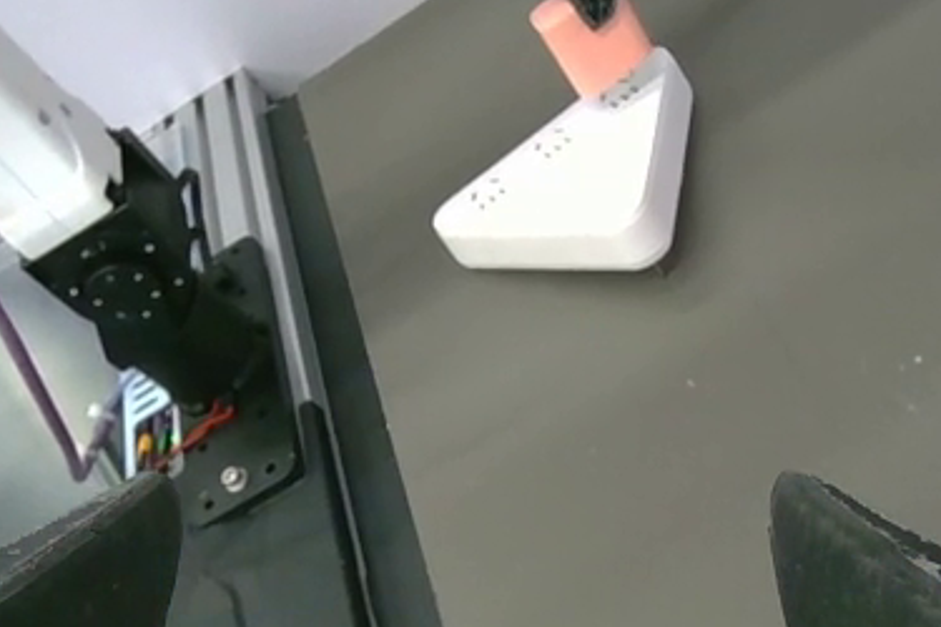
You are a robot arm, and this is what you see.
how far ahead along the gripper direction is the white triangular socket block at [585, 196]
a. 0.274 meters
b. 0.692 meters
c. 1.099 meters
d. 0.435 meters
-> a
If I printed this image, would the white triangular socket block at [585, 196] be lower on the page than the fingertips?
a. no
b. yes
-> a
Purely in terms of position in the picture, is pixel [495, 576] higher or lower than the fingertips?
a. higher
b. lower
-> b
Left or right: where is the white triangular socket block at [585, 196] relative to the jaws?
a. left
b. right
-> b
